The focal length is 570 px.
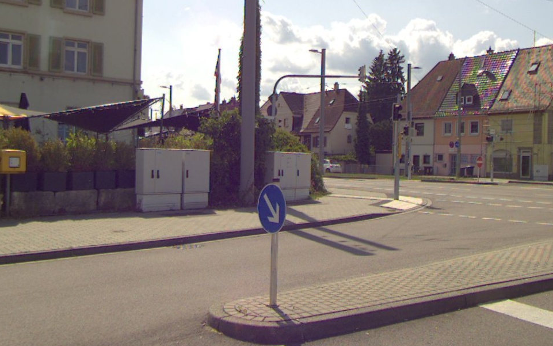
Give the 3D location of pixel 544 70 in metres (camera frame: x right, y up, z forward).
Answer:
(25.42, 9.42, 55.12)

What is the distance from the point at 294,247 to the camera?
9.06 m

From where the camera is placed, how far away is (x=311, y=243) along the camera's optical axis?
9.44m

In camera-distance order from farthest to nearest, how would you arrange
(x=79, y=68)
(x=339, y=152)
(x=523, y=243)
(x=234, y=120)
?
(x=339, y=152), (x=79, y=68), (x=234, y=120), (x=523, y=243)

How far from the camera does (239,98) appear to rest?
51.2 feet

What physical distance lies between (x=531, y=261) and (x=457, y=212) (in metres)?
7.36

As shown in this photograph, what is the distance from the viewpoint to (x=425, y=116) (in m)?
63.0

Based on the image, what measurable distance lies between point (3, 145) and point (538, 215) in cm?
1229

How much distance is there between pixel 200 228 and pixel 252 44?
9414mm

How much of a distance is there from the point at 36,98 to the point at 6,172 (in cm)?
1594

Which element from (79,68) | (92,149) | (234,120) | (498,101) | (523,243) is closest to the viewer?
(523,243)

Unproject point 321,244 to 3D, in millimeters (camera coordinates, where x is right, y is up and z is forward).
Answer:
(704, -1097, 9138)

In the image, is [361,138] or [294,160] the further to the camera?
[361,138]

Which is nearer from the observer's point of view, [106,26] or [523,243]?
[523,243]

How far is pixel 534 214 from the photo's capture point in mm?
14054

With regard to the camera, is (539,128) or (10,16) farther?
(539,128)

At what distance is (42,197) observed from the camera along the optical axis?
487 inches

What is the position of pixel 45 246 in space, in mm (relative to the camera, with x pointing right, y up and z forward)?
(-3525, -1066, 8485)

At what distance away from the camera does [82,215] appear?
1174cm

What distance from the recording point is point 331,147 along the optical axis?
76.5 m

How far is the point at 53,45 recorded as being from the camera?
87.9 feet

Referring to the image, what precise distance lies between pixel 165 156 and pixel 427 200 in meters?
8.69

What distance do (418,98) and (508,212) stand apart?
52626 mm
